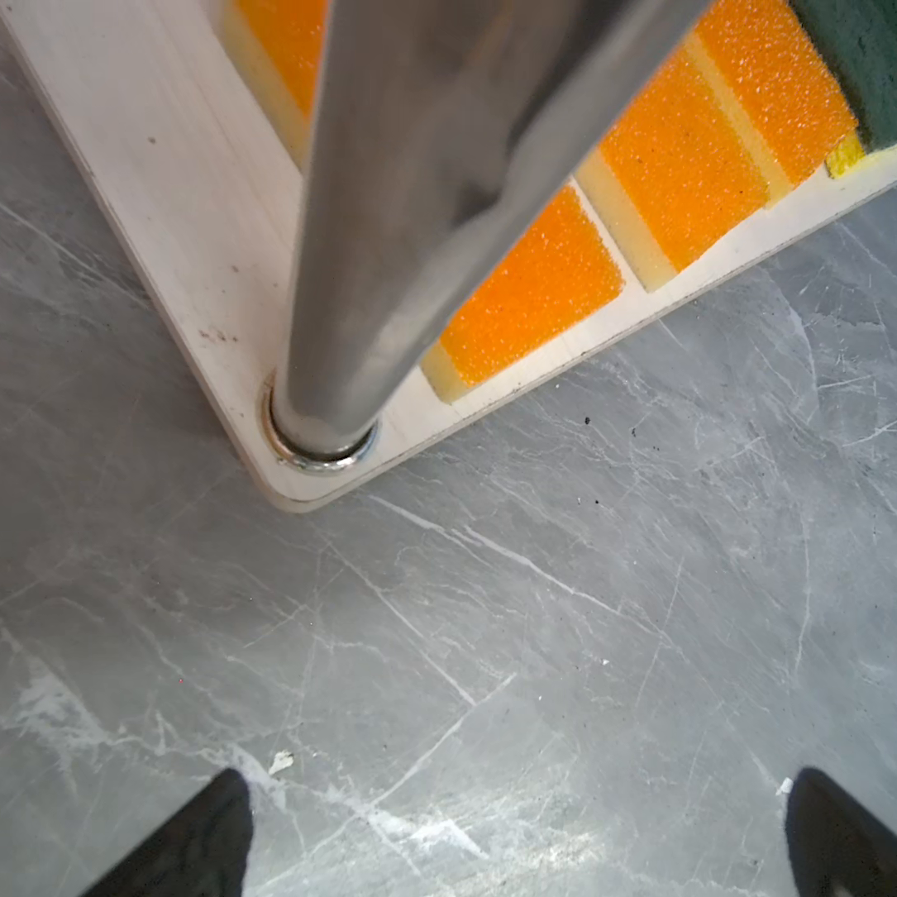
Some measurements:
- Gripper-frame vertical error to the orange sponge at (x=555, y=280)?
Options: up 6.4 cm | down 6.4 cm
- up 6.4 cm
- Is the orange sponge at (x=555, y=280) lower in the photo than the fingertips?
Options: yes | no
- no
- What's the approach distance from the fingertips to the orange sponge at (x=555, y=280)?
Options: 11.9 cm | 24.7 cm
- 11.9 cm
